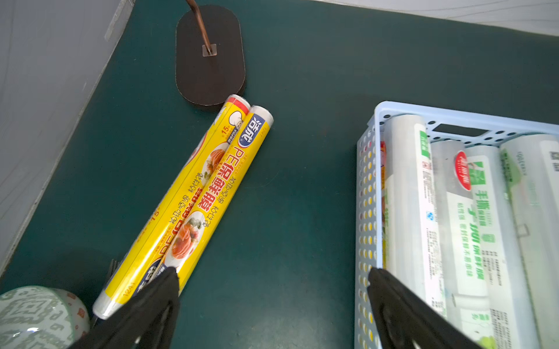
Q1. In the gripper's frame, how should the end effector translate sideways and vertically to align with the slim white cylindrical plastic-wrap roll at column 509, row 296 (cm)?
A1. right: 25.8 cm, then down: 12.8 cm

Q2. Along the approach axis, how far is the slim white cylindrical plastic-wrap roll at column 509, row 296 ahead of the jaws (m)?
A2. 0.071 m

